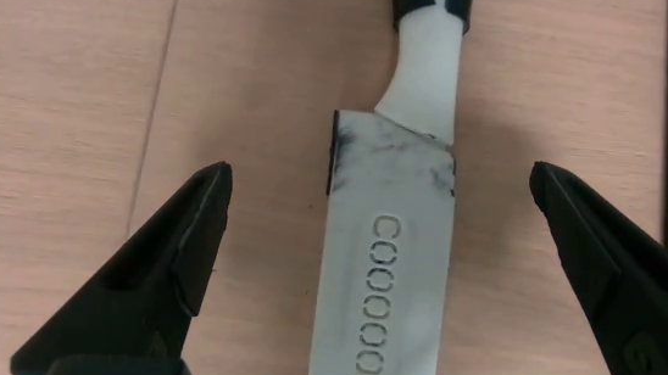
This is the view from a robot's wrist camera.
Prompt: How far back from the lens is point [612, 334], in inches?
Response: It's 3.4 inches away.

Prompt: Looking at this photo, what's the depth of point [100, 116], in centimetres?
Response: It's 15.4 centimetres away.

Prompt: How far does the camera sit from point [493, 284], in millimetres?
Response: Estimated at 138 millimetres.

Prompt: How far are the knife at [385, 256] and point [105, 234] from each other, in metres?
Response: About 0.102 metres.

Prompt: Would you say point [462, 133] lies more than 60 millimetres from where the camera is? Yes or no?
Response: yes

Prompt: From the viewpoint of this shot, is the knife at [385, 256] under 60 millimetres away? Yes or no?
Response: no

